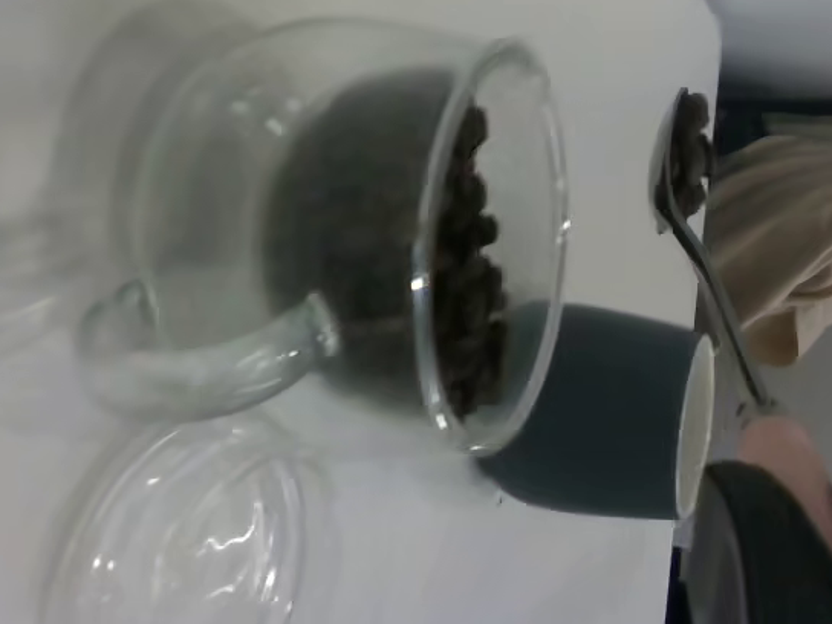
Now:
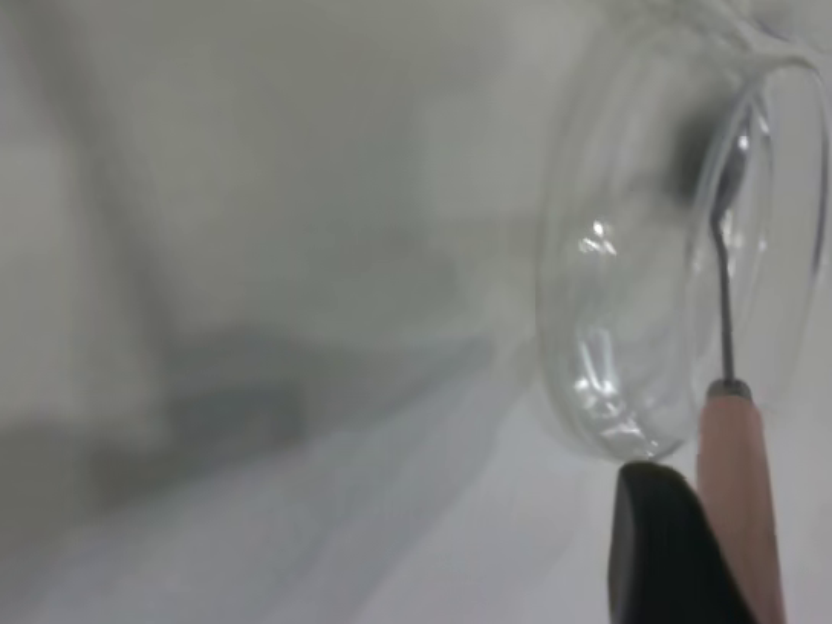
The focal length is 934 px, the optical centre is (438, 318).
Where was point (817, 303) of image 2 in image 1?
[412, 529]
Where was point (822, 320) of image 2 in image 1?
[420, 540]
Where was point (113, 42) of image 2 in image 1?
out of view
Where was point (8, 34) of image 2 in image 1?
out of view
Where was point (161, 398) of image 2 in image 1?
out of view
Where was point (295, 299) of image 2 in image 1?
out of view
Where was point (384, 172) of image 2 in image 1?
out of view
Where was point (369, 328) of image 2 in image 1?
out of view
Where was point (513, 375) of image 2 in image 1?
out of view
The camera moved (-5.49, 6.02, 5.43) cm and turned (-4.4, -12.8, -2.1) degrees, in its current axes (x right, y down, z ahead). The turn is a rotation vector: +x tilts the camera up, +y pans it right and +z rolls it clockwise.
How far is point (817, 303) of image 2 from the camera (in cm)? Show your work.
In image 1: (412, 529)
Lens distortion: small
Corrected for the turn = (412, 529) rotated by (4.4, 12.8, 2.1) degrees = (615, 460)
Shift in x = 615 - 817 = -202 px
Pixels from centre = 615 - 438 = 177 px
Depth = (focal length * move right - pixels from centre * move ahead) / shift = (934 * (-5.49) - 177 * 5.43) / (-202) = (-5127.66 - 961.11) / (-202) = -6088.77 / (-202) = 30.1 cm
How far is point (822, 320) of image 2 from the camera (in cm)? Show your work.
In image 1: (420, 540)
Lens distortion: small
Corrected for the turn = (420, 540) rotated by (4.4, 12.8, 2.1) degrees = (623, 472)
Shift in x = 623 - 822 = -199 px
Pixels from centre = 623 - 438 = 185 px
Depth = (focal length * move right - pixels from centre * move ahead) / shift = (934 * (-5.49) - 185 * 5.43) / (-199) = (-5127.66 - 1004.55) / (-199) = -6132.21 / (-199) = 30.8 cm
